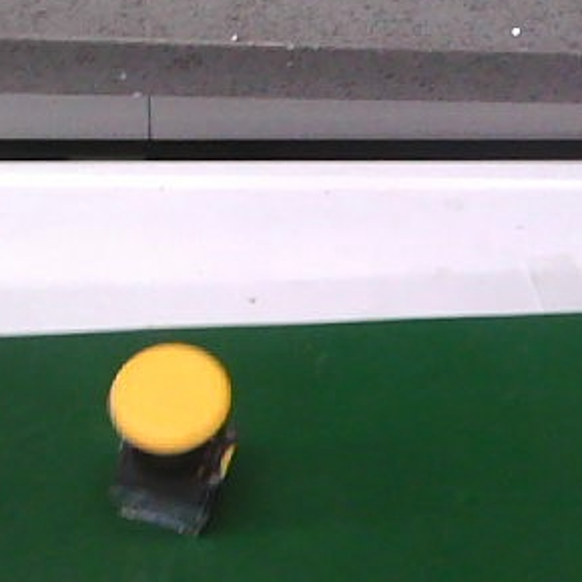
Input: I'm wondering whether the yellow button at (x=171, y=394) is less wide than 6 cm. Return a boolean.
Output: True
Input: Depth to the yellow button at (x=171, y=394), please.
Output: About 31.5 cm from the camera.
